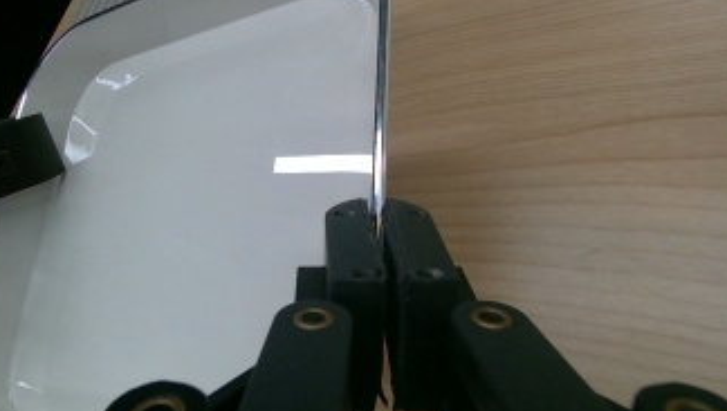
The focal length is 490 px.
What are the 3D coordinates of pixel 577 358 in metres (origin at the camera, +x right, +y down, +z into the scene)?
(0.061, 0.044, 0.143)

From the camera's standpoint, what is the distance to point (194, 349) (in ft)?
0.371

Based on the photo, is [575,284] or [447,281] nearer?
[447,281]

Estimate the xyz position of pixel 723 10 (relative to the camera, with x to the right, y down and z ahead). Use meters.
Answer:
(0.119, -0.065, 0.169)

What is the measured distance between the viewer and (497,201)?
17.4 centimetres

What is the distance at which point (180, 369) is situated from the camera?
0.115 m

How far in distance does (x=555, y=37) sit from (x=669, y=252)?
3.66 inches

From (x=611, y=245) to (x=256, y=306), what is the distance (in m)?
0.109

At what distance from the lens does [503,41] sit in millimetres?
202

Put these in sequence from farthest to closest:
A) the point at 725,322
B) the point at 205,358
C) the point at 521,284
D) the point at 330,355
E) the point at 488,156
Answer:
the point at 488,156 → the point at 521,284 → the point at 725,322 → the point at 205,358 → the point at 330,355

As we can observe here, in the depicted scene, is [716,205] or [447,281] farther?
[716,205]

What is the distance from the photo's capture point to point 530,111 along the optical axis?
0.183 metres

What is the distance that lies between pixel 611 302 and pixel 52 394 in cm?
17.0

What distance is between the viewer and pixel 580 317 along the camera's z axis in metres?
0.147

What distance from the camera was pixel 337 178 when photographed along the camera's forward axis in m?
0.112

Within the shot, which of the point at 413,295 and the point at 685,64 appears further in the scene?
the point at 685,64

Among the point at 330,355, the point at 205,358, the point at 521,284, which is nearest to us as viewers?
the point at 330,355

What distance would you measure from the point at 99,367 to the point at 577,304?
0.464 feet

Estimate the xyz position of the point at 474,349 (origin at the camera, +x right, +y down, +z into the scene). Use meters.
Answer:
(0.014, 0.018, 0.063)

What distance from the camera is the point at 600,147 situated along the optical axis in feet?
0.548

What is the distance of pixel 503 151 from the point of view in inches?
7.12

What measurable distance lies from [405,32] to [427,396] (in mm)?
188
